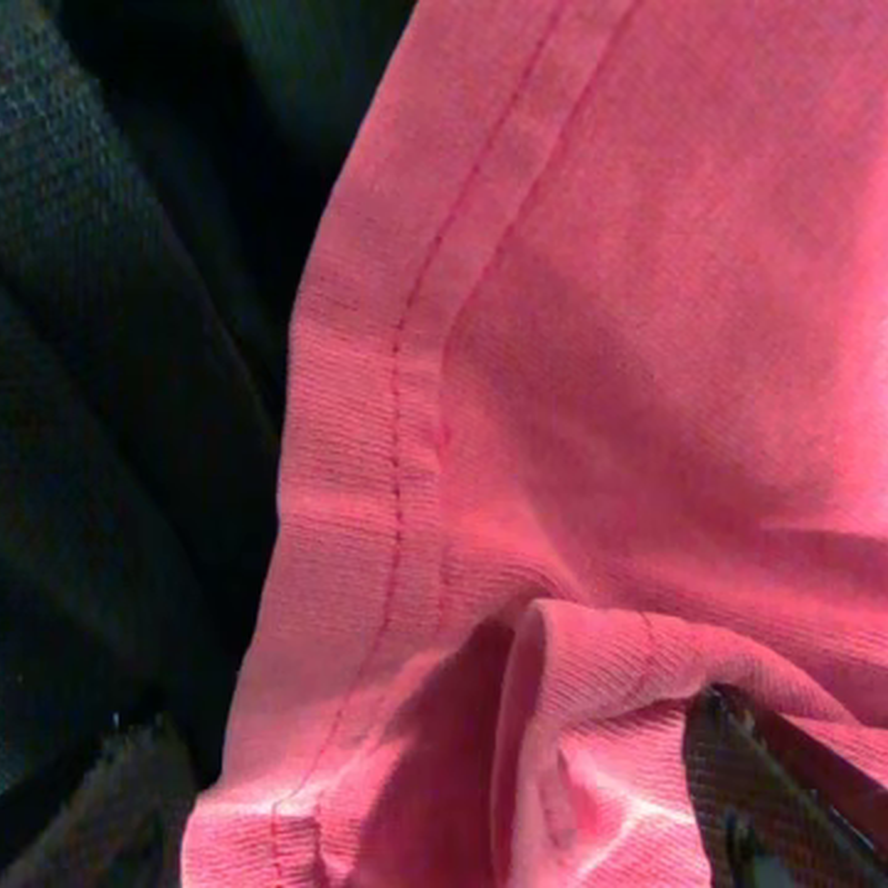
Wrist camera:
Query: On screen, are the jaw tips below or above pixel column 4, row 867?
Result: above
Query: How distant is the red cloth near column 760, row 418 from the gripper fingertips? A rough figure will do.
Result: approx. 2 in
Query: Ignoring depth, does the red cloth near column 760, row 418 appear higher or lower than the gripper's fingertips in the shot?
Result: higher
